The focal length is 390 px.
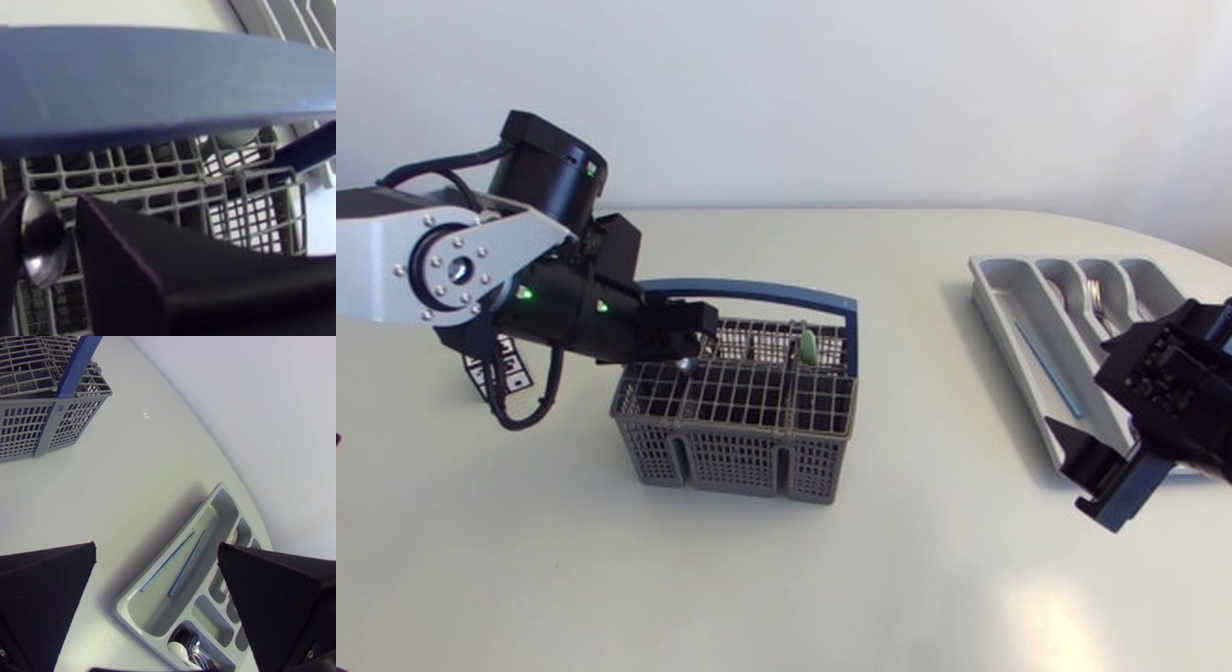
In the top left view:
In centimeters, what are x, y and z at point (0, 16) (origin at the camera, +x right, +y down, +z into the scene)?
(-13.4, -12.5, 27.7)

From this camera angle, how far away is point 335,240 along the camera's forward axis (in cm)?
46.5

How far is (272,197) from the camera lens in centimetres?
21.3

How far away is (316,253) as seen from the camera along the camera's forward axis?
17.03 inches

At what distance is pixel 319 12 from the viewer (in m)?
0.64

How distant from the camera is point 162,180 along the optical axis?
171mm

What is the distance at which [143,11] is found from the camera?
1.245 ft

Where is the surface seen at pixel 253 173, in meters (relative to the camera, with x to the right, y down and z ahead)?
(0.046, 0.004, 0.201)

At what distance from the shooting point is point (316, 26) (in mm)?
591

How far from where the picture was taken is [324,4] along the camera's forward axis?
62.5 centimetres

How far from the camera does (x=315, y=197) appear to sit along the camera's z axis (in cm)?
45.8

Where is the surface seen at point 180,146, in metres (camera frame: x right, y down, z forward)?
(0.006, -0.010, 0.182)
